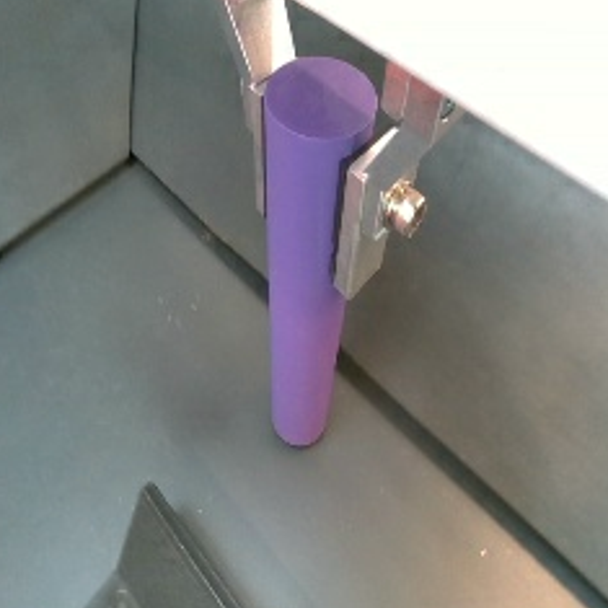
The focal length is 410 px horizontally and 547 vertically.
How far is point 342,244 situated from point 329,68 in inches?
1.80

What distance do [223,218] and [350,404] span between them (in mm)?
135

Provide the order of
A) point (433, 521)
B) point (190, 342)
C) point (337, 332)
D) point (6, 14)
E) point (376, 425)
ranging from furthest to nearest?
point (6, 14) → point (190, 342) → point (376, 425) → point (433, 521) → point (337, 332)

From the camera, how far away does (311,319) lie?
6.65 inches

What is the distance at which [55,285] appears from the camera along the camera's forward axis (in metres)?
0.281

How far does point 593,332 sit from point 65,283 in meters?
0.320

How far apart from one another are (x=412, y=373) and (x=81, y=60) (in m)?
0.310

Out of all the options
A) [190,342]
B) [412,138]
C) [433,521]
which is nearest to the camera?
[412,138]

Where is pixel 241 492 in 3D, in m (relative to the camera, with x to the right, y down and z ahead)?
(-0.034, 0.077, 0.217)

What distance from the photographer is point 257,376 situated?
0.252 metres

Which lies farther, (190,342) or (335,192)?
(190,342)

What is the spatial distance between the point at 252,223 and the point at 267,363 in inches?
2.95

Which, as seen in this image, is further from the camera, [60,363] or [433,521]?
[60,363]

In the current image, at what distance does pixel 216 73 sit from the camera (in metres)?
0.301

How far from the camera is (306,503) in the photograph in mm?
216

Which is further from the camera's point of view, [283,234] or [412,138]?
[283,234]

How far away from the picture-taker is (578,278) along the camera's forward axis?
0.198m

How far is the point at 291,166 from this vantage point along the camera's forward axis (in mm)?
129

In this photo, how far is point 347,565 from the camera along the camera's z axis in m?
0.202

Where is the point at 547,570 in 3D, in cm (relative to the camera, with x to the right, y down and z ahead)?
(12.2, 10.1, 20.4)

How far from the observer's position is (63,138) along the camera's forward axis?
0.311 metres

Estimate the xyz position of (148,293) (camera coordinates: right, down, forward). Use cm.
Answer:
(-10.9, -0.5, 28.1)
